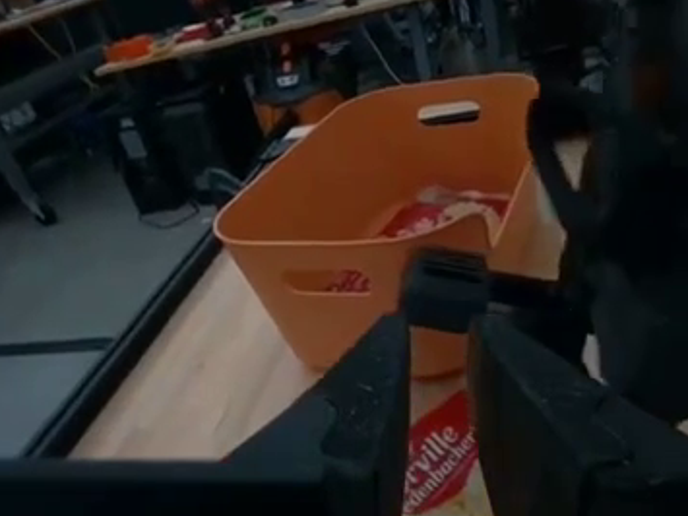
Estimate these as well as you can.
Point column 208, row 12 is how far from the camera in meters? Just the number.
2.95

Point column 278, row 76 is how far from the camera in meters? Just the number.
2.84

Point column 152, row 198 is how far from the camera in meters? Just the number.
3.17

